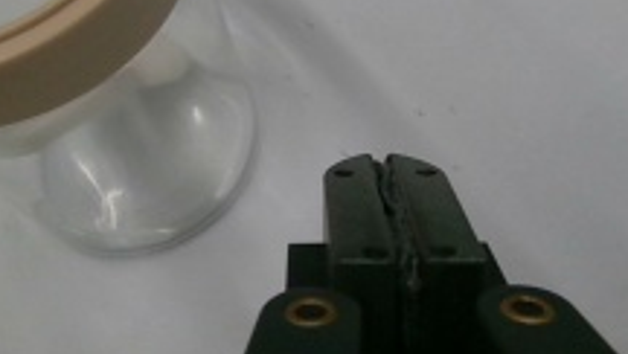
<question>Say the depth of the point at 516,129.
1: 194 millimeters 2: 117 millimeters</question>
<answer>1</answer>
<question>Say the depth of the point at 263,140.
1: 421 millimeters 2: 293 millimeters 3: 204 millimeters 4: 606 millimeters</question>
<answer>3</answer>
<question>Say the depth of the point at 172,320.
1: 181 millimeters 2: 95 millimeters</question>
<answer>1</answer>
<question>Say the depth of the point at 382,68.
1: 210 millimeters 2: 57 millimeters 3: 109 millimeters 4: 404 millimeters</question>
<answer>1</answer>
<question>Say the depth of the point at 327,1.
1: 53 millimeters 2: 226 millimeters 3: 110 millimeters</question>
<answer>2</answer>
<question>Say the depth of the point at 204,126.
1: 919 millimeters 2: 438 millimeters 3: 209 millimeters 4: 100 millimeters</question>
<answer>3</answer>
